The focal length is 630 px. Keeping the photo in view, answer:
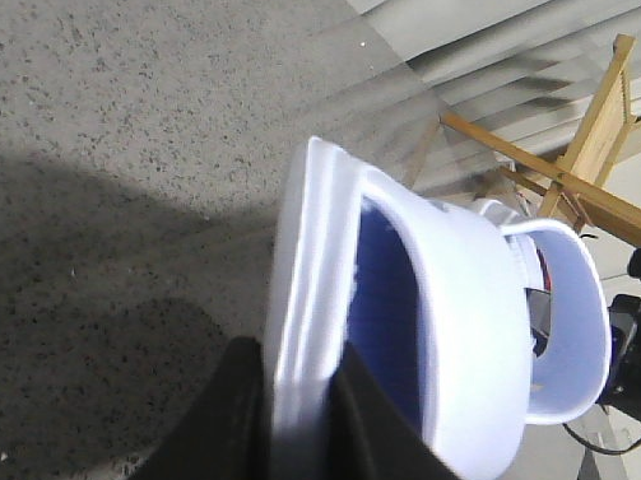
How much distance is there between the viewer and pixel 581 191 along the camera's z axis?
0.876 m

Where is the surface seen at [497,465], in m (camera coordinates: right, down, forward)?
(0.046, 0.059, 0.173)

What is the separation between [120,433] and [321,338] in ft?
0.478

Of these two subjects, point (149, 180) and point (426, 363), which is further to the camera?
point (149, 180)

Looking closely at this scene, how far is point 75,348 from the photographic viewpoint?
8.37 inches

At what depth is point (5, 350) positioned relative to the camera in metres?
0.188

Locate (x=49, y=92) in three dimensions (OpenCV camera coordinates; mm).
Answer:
(-103, -56, 233)

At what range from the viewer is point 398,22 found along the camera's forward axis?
0.751 meters

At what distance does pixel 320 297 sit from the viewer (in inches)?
4.22

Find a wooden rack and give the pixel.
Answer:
(597,143)

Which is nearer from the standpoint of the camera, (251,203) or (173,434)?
(173,434)

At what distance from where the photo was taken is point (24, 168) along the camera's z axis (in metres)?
0.213

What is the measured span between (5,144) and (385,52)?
602 millimetres

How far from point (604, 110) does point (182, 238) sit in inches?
32.97

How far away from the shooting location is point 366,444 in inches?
3.20

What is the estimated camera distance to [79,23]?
259mm

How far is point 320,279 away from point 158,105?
21.4cm

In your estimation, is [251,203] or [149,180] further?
[251,203]
